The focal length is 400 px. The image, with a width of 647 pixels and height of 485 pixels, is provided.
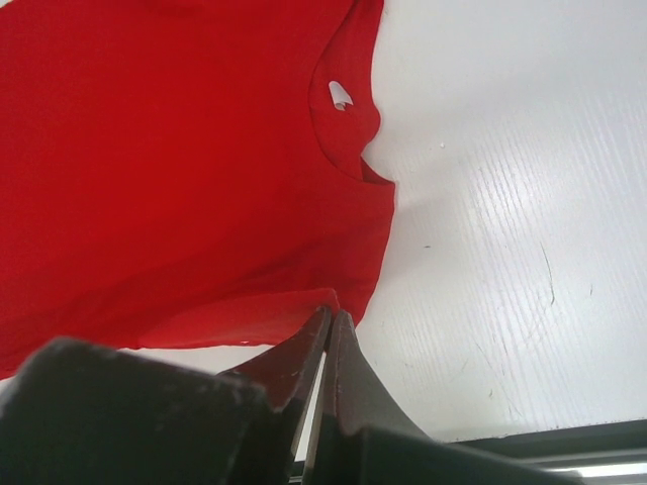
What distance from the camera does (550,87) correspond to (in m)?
0.317

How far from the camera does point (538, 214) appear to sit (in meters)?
0.338

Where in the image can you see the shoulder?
(344, 303)

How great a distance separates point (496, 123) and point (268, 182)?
214mm

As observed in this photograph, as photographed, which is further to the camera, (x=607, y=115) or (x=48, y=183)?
(x=48, y=183)

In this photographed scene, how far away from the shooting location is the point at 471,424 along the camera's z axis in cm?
39.0

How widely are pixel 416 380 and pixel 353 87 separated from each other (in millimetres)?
288

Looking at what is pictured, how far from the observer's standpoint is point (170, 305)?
42.8 cm

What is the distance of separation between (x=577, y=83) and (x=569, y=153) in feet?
0.184

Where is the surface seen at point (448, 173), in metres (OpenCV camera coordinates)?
(0.113, -0.071, 0.347)

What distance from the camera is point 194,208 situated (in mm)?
414

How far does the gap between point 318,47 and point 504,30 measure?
0.513ft

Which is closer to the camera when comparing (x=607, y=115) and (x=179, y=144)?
(x=607, y=115)

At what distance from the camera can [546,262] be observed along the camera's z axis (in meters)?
0.344

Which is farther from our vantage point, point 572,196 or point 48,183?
point 48,183

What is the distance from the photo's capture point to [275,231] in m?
0.397

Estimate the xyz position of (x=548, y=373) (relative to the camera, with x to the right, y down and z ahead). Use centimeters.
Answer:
(21.3, 11.2, 36.2)

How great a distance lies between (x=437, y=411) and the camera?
1.295ft
